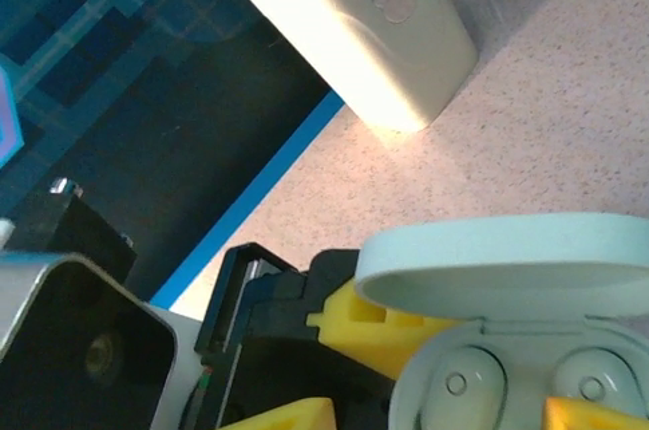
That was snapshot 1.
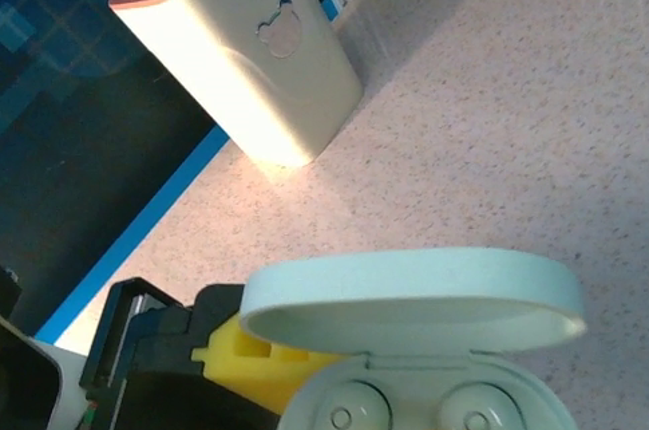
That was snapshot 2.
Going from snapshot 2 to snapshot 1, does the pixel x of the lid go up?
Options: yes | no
yes

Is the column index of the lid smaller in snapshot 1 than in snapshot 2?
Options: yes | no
no

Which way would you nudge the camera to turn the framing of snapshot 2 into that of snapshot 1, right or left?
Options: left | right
left

